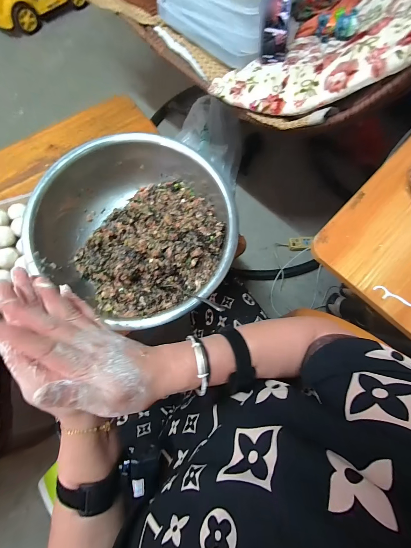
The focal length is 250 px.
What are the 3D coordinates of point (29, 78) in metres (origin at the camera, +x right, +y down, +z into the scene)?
(-0.954, -1.057, 1.349)

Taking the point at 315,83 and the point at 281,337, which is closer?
the point at 281,337

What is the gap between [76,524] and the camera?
0.260m

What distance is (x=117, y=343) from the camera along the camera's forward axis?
0.847ft

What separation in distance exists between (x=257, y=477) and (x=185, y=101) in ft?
4.929

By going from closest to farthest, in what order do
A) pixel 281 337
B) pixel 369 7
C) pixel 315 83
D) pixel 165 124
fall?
pixel 281 337, pixel 315 83, pixel 369 7, pixel 165 124

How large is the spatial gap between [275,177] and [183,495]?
1307 millimetres

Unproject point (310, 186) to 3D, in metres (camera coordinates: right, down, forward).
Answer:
(0.558, -0.465, 1.326)

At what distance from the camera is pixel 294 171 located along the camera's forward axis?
4.176 feet

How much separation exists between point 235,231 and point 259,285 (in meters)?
0.626

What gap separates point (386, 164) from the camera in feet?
1.529

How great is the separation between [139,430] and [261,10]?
989 millimetres

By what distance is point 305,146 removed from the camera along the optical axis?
3.978 feet

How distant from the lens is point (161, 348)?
0.278 m

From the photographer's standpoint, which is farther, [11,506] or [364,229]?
[11,506]

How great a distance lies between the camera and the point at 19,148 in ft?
2.051

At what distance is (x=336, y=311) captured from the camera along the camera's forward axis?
91.4 cm

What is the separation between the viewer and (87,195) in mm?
557

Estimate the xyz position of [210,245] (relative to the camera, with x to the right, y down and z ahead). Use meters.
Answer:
(0.010, -0.055, 0.479)

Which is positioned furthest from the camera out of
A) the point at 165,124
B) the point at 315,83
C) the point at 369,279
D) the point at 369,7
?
the point at 165,124

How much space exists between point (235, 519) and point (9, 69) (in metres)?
2.050

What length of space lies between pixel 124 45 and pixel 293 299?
1753mm

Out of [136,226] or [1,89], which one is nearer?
[136,226]
